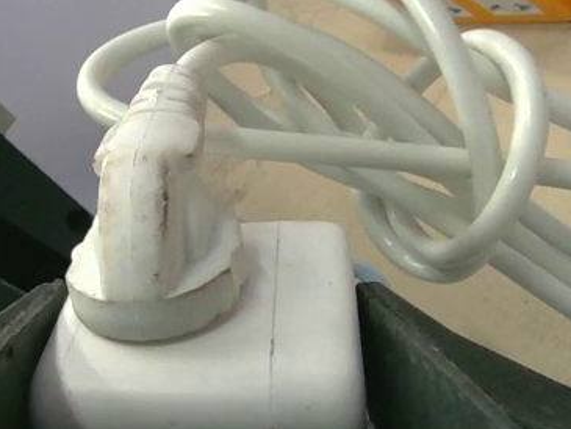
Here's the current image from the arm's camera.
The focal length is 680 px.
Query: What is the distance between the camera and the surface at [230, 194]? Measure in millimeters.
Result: 531
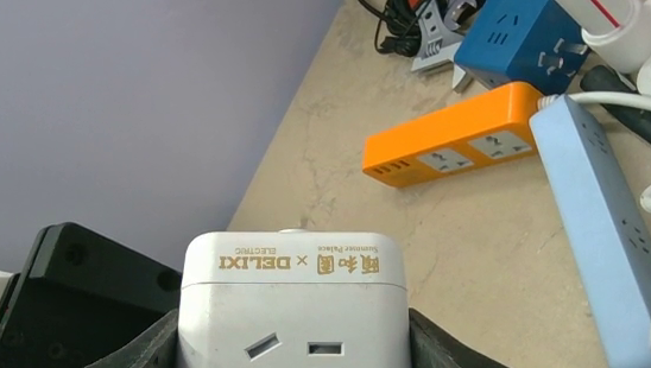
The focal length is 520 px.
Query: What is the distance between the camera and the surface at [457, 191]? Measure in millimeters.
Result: 424
